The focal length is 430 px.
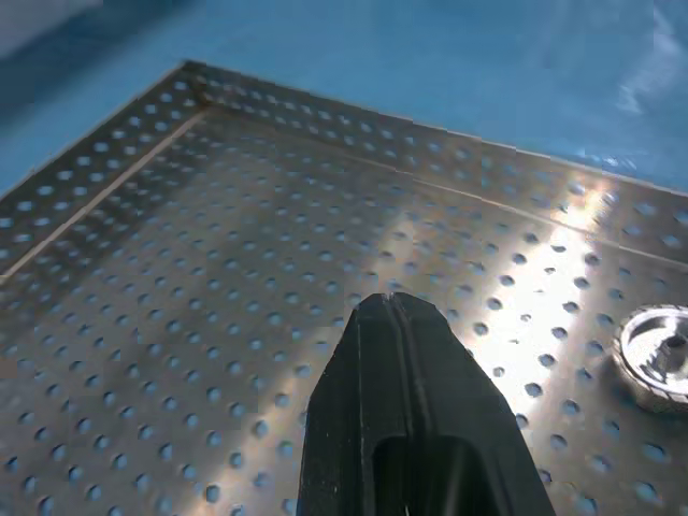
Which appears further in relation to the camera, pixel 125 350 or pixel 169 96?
pixel 169 96

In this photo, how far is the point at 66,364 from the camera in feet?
0.802

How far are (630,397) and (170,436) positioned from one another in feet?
0.723

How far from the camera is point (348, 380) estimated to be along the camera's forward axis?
6.8 cm

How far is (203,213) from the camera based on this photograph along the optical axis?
29.8cm

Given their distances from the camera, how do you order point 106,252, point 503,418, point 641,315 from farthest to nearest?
1. point 106,252
2. point 641,315
3. point 503,418

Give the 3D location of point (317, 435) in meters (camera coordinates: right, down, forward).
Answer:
(-0.003, 0.027, 0.063)

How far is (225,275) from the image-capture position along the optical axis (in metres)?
0.265

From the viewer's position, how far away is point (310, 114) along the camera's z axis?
1.006 ft

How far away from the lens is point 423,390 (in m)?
0.063

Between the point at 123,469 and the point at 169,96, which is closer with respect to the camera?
the point at 123,469

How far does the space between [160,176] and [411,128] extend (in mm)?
192

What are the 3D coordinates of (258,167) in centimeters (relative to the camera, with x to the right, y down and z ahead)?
(-6.0, -6.8, 31.7)

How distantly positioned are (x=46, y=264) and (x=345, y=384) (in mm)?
301

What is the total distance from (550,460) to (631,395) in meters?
0.050

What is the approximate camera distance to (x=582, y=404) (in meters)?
0.194

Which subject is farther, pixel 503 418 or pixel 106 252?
pixel 106 252

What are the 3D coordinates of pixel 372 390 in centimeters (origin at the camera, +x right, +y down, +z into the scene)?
(0.5, 2.0, 6.4)

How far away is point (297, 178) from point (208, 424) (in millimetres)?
171

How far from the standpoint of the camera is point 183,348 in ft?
0.785

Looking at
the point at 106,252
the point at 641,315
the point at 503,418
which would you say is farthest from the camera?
the point at 106,252

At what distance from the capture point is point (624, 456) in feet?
0.593

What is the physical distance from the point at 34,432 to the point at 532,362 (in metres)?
0.261
